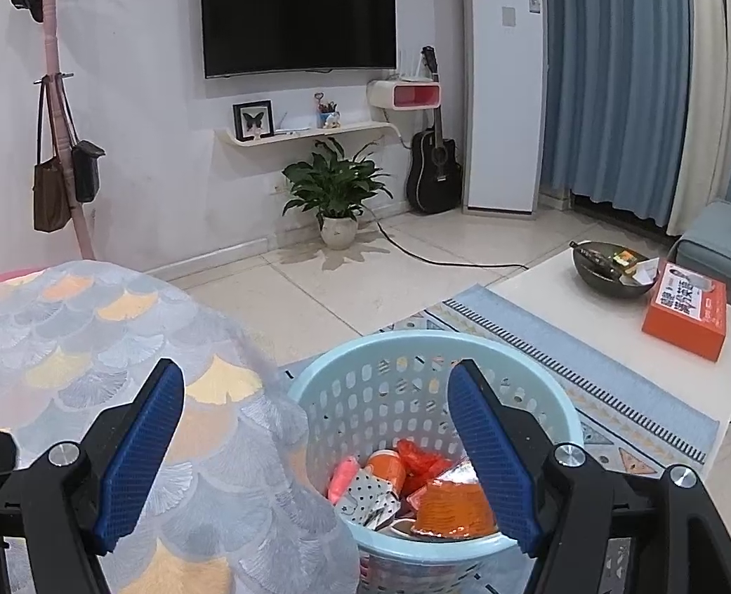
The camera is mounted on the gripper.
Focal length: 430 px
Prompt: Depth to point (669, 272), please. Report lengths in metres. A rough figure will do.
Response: Point (669, 272) sits about 0.96 metres away.

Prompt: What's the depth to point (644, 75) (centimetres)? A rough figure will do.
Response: The camera is 187 centimetres from point (644, 75).

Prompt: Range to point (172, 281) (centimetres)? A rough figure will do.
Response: Close to 185 centimetres.

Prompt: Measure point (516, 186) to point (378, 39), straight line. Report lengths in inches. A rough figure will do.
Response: Around 47 inches, point to point.

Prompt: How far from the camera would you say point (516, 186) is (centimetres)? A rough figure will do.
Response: The depth is 249 centimetres.

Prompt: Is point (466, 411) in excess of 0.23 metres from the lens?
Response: No.

